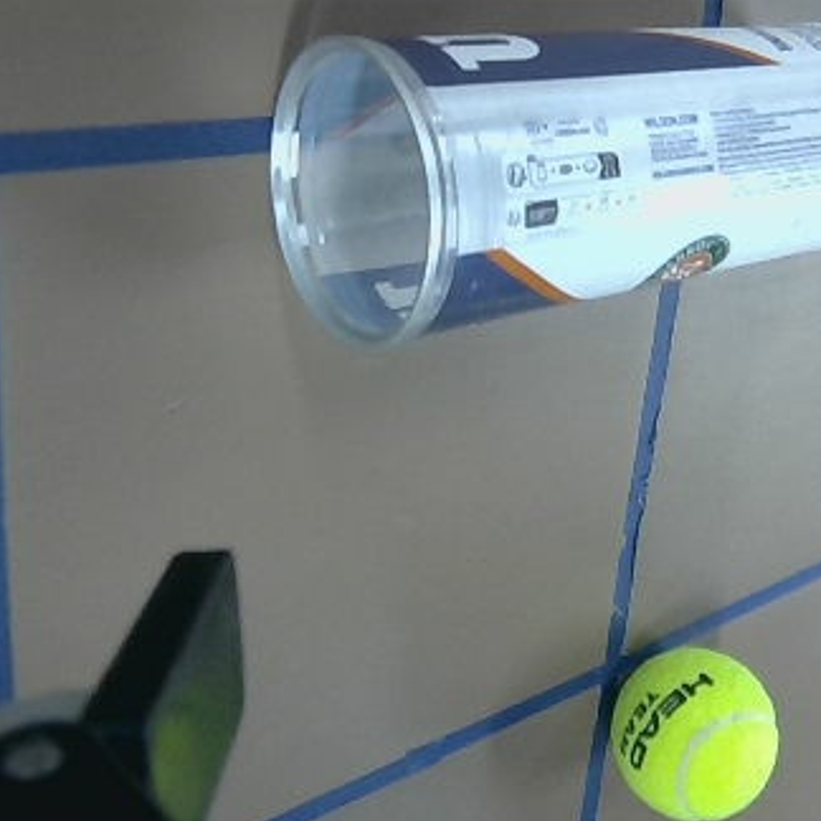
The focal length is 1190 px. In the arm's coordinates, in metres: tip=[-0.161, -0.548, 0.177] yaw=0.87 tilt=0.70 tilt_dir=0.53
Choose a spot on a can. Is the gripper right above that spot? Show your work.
Can: pixel (467, 178)
Where the gripper would land: (108, 200)
Gap right in the picture ≈ 0.058 m
Gap up in the picture ≈ 0.012 m
Picture right, in the arm's axes = (cos(yaw), sin(yaw)) = (cos(0.87), sin(0.87)) = (0.645, 0.764)
Picture up, in the arm's axes = (-sin(yaw), cos(yaw)) = (-0.764, 0.645)
Move = gap right · picture right + gap up · picture up = 0.058 · (0.645, 0.764) + 0.012 · (-0.764, 0.645) = (0.028, 0.052) m
Target = tip + move = (-0.161, -0.548) + (0.028, 0.052) = (-0.133, -0.496) m
Length of the move = √(0.028² + 0.052²) = 0.059 m
Lined up (within 0.02 m)? 0.059 ≥ 0.02, so no
